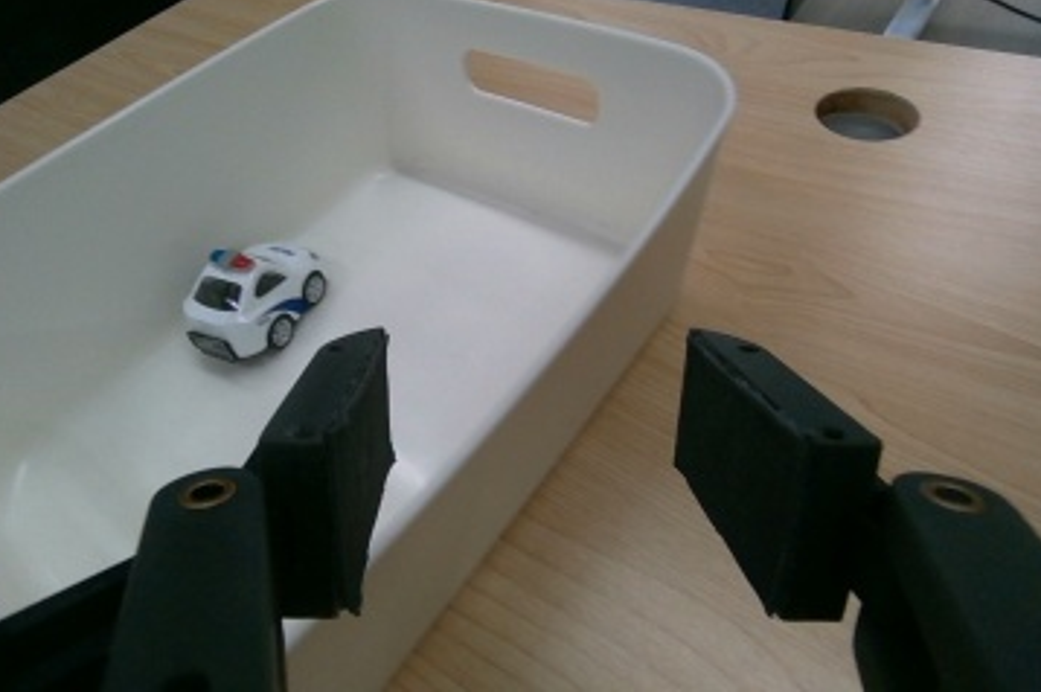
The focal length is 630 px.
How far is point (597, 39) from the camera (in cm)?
23.8
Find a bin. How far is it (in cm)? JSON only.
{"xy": [623, 155], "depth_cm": 26.1}
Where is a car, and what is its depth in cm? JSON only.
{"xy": [251, 300], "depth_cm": 25.9}
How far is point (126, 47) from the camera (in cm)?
51.1
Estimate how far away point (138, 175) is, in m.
0.254
